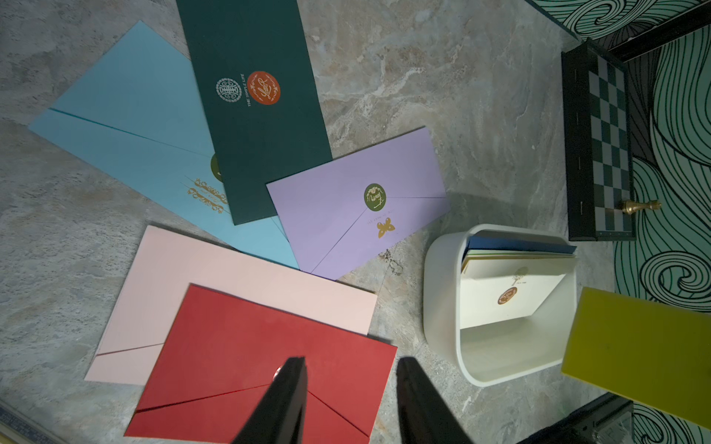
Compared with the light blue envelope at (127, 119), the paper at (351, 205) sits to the right in the photo.
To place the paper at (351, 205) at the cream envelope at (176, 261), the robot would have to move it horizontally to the left in the image.
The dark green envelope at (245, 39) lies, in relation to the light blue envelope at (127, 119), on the right side of it in the image.
